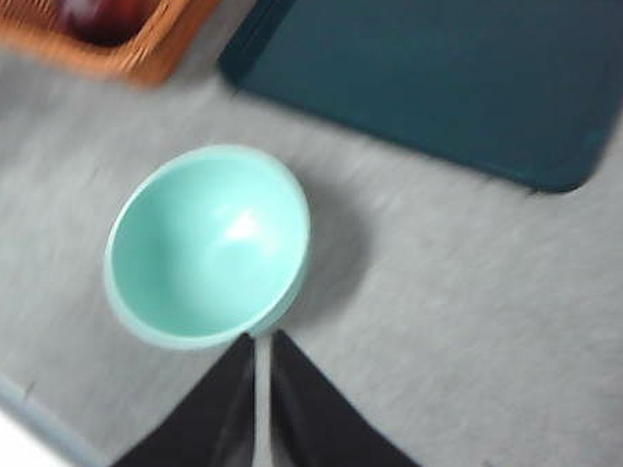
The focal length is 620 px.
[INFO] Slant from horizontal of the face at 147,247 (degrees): 66
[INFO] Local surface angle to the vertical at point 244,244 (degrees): 83
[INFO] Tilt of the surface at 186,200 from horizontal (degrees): 67
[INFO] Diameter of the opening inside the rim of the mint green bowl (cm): 11.4
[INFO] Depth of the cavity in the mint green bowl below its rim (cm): 5.3
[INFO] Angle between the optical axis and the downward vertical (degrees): 28
